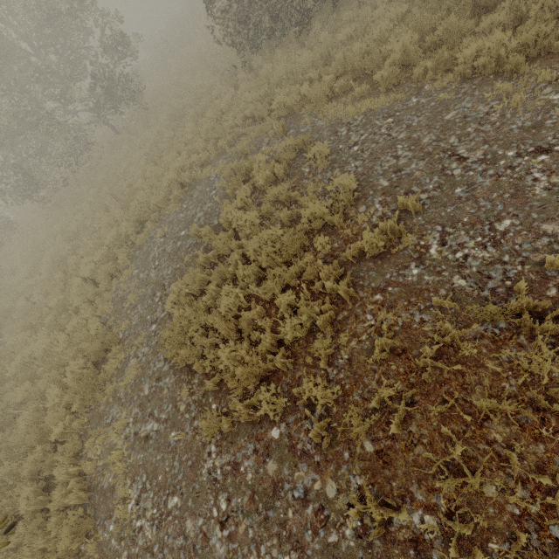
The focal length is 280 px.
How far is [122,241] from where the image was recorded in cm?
1132

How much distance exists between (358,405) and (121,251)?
32.0ft

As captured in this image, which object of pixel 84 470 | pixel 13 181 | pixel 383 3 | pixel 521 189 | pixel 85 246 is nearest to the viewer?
pixel 521 189

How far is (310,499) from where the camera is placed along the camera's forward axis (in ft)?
12.5

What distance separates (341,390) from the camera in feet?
14.2

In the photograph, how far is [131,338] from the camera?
7754 millimetres

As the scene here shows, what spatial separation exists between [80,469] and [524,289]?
8843mm

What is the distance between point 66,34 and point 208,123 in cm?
1301

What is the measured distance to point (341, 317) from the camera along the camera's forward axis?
195 inches

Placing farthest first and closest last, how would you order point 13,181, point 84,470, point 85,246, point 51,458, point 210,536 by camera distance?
point 13,181 → point 85,246 → point 51,458 → point 84,470 → point 210,536

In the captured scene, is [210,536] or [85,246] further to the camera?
[85,246]

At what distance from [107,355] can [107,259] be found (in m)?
4.48

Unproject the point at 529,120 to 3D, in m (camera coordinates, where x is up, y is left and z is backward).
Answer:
(2.91, -4.56, -5.10)

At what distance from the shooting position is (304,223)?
630cm

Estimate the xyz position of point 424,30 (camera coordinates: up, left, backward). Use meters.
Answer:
(6.95, -4.03, -7.79)

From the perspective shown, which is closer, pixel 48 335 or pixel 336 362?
pixel 336 362

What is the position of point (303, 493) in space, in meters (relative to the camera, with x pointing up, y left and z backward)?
(-2.97, -0.33, -3.88)

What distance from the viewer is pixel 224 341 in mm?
6012

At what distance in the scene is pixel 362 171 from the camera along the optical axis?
6578mm

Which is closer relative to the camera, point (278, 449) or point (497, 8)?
point (278, 449)

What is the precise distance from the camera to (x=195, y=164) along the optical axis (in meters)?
11.6

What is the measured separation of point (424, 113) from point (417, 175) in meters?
2.00

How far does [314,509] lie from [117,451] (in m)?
4.41
